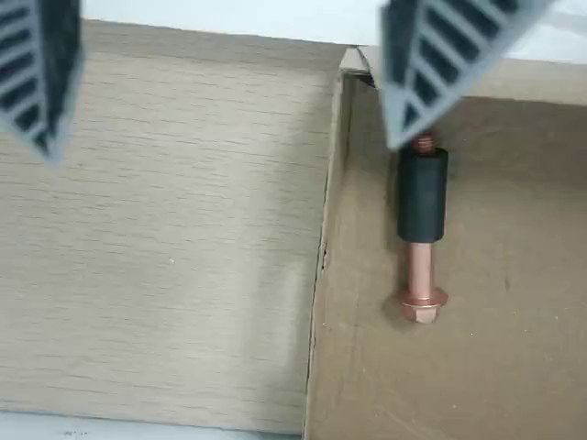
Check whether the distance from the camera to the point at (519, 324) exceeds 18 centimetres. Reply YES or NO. YES
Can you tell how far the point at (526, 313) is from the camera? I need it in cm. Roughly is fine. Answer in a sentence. From the lens, the point at (526, 313) is about 25 centimetres away.
